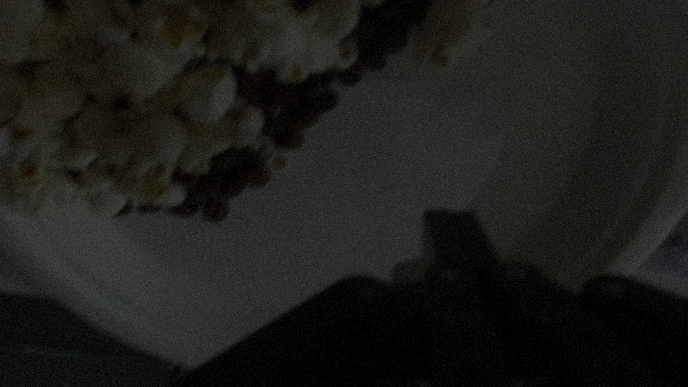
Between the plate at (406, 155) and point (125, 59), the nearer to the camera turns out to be point (125, 59).
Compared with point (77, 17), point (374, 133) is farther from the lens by 43 mm.
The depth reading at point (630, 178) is 178 mm.
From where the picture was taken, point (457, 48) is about 146 mm away.
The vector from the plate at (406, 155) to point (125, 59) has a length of 90 mm.
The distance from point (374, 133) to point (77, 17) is 89 mm.
